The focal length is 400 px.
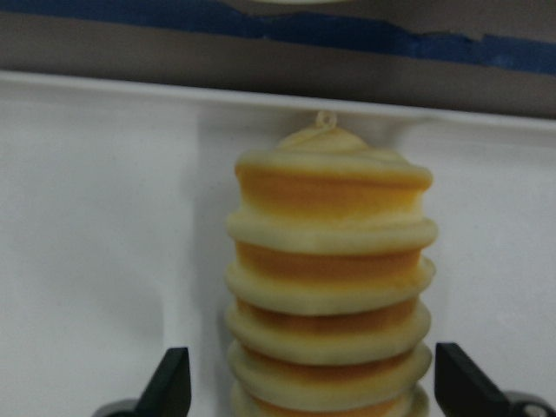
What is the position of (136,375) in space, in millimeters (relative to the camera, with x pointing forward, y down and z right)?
(163, 67, -58)

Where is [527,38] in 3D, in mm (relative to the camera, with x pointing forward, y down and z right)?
(132, -56, 82)

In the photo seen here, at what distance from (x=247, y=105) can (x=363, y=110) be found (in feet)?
0.122

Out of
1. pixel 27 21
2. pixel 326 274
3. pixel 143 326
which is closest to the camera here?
pixel 326 274

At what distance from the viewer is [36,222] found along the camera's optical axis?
145mm

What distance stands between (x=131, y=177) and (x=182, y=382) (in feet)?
0.236

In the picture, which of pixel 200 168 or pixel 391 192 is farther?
pixel 200 168

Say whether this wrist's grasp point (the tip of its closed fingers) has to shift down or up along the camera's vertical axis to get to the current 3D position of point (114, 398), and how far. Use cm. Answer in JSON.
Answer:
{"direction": "down", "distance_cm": 2.0}

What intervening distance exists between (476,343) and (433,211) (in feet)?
0.195

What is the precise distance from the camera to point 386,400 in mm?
121

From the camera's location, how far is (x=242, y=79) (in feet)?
0.441

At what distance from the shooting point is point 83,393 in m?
0.164

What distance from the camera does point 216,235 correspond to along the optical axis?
0.484 ft

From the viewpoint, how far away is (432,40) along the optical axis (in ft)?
0.433

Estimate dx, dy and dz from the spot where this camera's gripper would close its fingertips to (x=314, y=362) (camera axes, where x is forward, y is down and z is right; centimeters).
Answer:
(-4.9, -1.5, -0.2)

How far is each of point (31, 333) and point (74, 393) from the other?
3.1 centimetres

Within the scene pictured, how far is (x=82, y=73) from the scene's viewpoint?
0.133 m

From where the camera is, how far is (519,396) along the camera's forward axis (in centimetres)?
16.6

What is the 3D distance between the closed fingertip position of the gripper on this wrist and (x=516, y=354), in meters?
0.084

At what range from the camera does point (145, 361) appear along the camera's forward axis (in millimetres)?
161

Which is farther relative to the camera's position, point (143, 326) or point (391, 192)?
point (143, 326)

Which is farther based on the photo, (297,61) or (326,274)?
(297,61)

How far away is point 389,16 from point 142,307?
13.6 centimetres

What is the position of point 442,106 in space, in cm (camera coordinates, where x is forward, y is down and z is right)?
(13.8, -3.5, 5.5)

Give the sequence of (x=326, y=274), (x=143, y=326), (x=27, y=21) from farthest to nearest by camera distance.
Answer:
(x=143, y=326) > (x=27, y=21) > (x=326, y=274)

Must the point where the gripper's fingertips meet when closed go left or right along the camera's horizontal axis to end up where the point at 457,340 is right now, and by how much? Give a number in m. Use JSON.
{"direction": "right", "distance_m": 0.059}

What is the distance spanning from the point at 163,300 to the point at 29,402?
0.075 m
